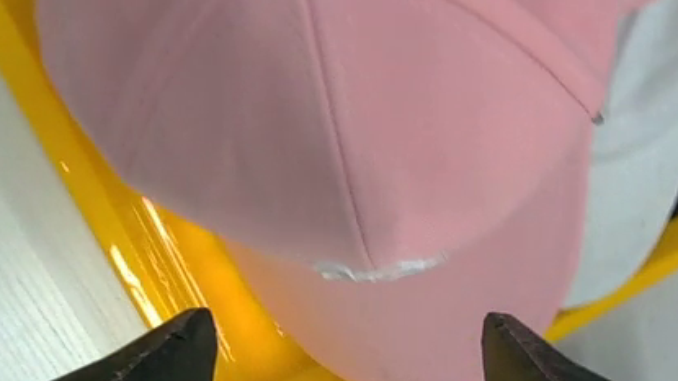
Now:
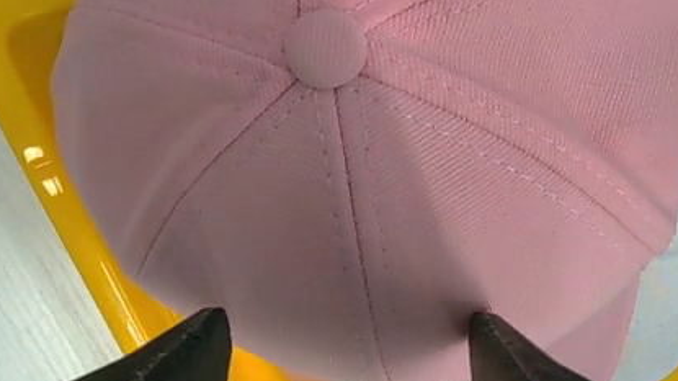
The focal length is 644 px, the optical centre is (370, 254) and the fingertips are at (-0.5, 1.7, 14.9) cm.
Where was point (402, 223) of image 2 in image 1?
[368, 86]
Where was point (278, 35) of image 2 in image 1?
out of view
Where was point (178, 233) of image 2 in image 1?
[165, 118]
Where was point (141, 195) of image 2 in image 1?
[128, 80]
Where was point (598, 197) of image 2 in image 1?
[537, 54]
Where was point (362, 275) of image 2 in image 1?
[337, 140]
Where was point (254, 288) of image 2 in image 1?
[239, 166]
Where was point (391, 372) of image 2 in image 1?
[370, 246]
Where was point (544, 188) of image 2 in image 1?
[489, 46]
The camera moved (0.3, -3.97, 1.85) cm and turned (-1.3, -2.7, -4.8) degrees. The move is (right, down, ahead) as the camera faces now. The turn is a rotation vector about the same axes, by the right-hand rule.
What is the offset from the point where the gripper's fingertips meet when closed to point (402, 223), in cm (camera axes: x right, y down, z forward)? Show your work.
Match in image 1: (368, 86)
Lens distortion: small
With the camera's turn undone = (368, 86) rotated by (1.3, 2.7, 4.8) degrees = (413, 72)
Shift in y = 72 − 223 = -151 px
Pixels from centre = 72 − 254 = -182 px
Depth = (focal length × move down − pixels from centre × move ahead) / shift = (644 × (-3.97) − (-182) × 1.85) / (-151) = (-2556.68 − (-336.7)) / (-151) = -2219.98 / (-151) = 14.7 cm
Right of the camera = (x − centre x) × depth / focal length = (402 − 370) × 14.7 / 644 = 0.7 cm
Down from the camera = (y − centre y) × depth / focal length = (223 − 254) × 14.7 / 644 = -0.7 cm
Offset = (right, down, depth) − fingertips = (0.7, -0.7, 14.7) − (-0.5, 1.7, 14.9) = (1.2, -2.4, -0.2) cm
Between the fingers? no
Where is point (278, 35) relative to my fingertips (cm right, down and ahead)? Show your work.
Match in image 1: out of view, so can't triangulate
Depth ≈ 13.3 cm
Right of the camera = (x − centre x) × depth / focal length = (278 − 370) × 13.3 / 644 = -1.9 cm
Down from the camera = (y − centre y) × depth / focal length = (35 − 254) × 13.3 / 644 = -4.5 cm
Offset = (right, down, depth) − fingertips = (-1.9, -4.5, 13.3) − (-0.5, 1.7, 14.9) = (-1.4, -6.2, -1.6) cm
Between the fingers? no
